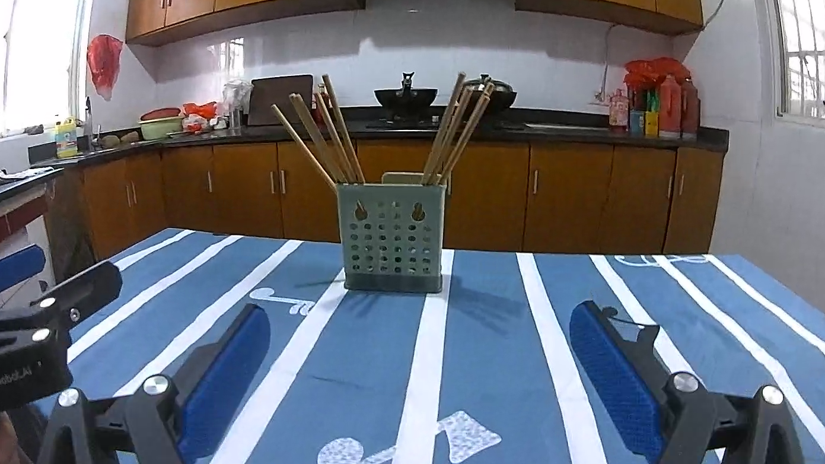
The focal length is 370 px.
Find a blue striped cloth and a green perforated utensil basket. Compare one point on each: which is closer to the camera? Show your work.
Blue striped cloth: at (437, 439), depth ~ 23.5 cm
Green perforated utensil basket: at (391, 222), depth ~ 44.1 cm
Depths: 23.5 < 44.1
Answer: blue striped cloth
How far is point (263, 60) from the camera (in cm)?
203.1
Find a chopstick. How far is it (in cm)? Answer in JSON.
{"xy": [344, 134], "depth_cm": 39.5}
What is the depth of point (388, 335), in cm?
37.0
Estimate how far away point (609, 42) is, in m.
1.89
